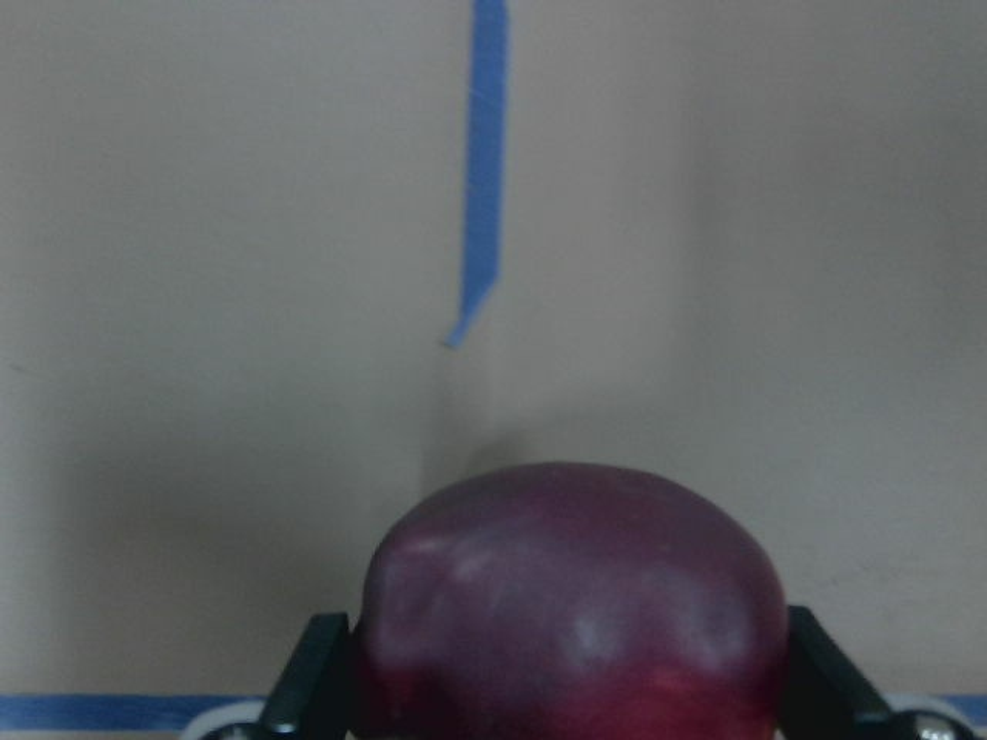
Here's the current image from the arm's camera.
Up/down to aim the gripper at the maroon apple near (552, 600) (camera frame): up
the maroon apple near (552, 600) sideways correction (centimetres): left by 0.2
